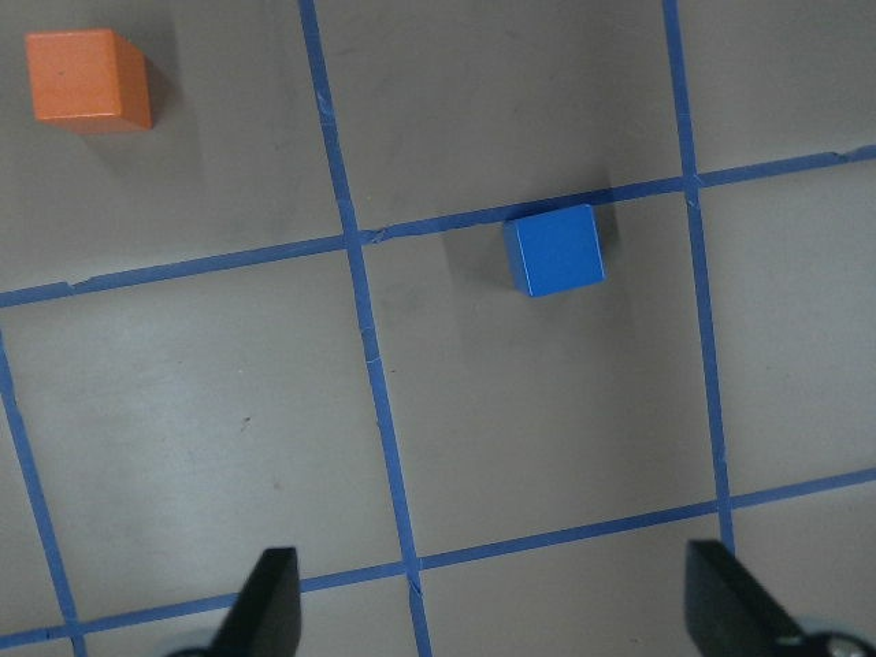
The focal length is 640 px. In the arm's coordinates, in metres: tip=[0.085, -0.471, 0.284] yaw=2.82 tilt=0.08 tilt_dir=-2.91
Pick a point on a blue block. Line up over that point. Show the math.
Blue block: at (555, 256)
Going straight down, the gripper lands at: (432, 382)
Error right in the picture ≈ 0.075 m
Error up in the picture ≈ 0.085 m
Picture right, in the arm's axes = (cos(yaw), sin(yaw)) = (cos(2.82), sin(2.82)) = (-0.949, 0.316)
Picture up, in the arm's axes = (-sin(yaw), cos(yaw)) = (-0.316, -0.949)
Move = error right × picture right + error up × picture up = 0.075 × (-0.949, 0.316) + 0.085 × (-0.316, -0.949) = (-0.098, -0.057) m
New position = tip + move = (0.085, -0.471) + (-0.098, -0.057) = (-0.013, -0.528) m
Length of the move = √((-0.098)² + (-0.057)²) = 0.113 m
Lined up before moving (within 0.02 m)? 0.113 ≥ 0.02, so no
